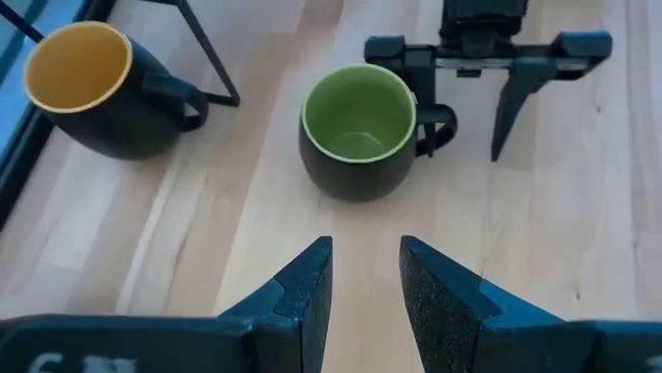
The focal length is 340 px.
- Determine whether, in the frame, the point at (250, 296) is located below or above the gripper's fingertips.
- The point at (250, 296) appears below the gripper's fingertips in the frame.
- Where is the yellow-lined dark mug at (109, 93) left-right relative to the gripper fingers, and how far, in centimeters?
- Roughly 18.5cm to the left for the yellow-lined dark mug at (109, 93).
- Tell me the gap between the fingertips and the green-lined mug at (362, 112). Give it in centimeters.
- Looks like 21.3cm.
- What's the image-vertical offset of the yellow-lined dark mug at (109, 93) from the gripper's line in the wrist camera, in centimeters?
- Around 3.8cm up, I think.
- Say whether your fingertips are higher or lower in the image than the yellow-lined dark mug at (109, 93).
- The fingertips are lower in the image.
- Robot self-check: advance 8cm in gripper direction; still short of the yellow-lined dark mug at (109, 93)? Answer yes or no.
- Yes
